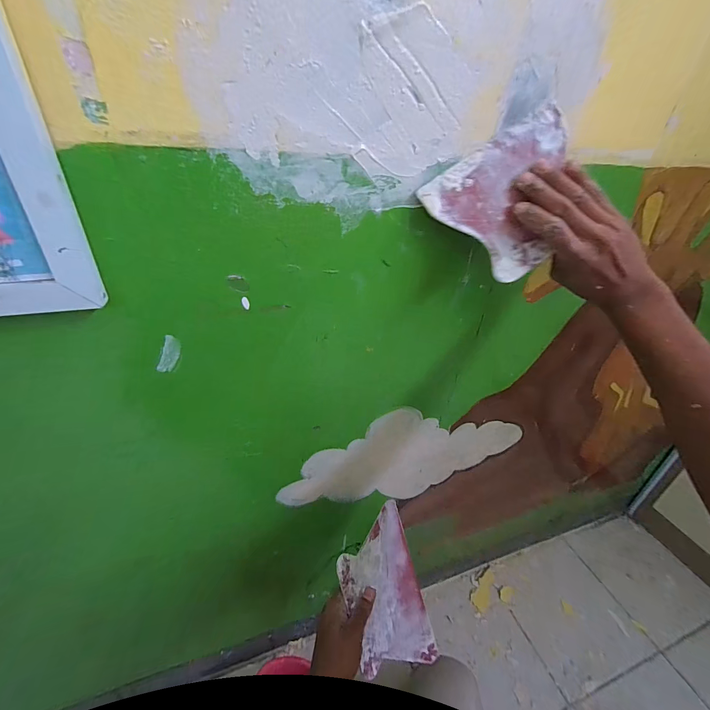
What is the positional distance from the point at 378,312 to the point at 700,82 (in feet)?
1.516

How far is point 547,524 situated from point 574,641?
0.266m

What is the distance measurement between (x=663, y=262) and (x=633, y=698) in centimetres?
93.4

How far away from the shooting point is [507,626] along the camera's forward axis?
88.3 cm

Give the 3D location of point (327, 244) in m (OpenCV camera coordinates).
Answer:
(-0.029, -0.115, 0.355)

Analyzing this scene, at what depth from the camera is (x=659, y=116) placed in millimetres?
414

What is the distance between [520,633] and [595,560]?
1.161ft

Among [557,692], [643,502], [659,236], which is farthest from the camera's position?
[643,502]

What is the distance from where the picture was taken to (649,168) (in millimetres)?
445

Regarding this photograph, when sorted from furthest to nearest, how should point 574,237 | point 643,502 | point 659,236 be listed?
point 643,502 → point 659,236 → point 574,237

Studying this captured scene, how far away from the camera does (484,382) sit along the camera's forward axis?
560mm

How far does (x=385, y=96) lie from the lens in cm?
30.5

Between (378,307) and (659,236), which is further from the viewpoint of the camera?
(659,236)

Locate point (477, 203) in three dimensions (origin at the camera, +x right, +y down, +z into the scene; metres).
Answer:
(0.129, -0.159, 0.359)

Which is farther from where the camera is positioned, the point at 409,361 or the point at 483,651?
the point at 483,651

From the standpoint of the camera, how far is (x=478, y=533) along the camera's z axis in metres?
0.932

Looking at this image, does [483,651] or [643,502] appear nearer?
[483,651]

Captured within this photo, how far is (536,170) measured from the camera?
1.155 feet

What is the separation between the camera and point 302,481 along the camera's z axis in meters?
0.539

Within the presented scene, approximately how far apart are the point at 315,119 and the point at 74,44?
167mm

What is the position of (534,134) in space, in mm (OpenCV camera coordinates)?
(189, -232, 358)

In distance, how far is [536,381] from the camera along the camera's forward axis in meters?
0.616

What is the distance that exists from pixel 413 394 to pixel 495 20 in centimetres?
42.4
